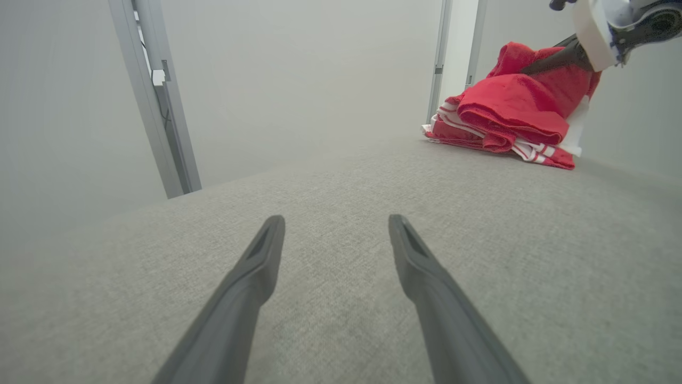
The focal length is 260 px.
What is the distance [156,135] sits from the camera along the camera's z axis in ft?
1.535

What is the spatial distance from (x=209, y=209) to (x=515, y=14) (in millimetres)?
1200

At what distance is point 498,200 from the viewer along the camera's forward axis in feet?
0.707

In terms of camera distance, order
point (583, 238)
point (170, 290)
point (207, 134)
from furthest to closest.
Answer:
point (207, 134) > point (583, 238) > point (170, 290)

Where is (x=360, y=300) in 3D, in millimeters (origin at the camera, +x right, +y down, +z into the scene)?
(9, 44, 119)

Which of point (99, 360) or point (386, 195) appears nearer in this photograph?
point (99, 360)

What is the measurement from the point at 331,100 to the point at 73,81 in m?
0.533

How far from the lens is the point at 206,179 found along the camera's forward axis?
56.3 centimetres

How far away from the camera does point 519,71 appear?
35.8 cm

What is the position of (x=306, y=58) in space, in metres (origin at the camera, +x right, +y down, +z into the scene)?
(-0.088, -0.360, 0.631)

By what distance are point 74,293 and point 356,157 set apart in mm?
285

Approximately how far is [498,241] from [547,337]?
0.068 meters

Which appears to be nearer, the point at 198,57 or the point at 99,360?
the point at 99,360

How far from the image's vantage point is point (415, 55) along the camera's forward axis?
923mm

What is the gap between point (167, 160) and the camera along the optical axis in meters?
0.496

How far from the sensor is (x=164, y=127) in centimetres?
47.7

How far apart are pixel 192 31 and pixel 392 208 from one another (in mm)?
511

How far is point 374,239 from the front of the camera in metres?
0.162

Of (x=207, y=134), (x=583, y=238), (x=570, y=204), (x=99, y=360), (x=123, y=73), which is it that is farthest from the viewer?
(x=207, y=134)

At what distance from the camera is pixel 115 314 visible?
0.365ft

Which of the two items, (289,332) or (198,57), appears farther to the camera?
(198,57)

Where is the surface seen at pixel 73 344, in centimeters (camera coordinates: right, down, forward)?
(-10.8, 5.7, 9.7)

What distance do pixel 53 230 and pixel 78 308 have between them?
445mm
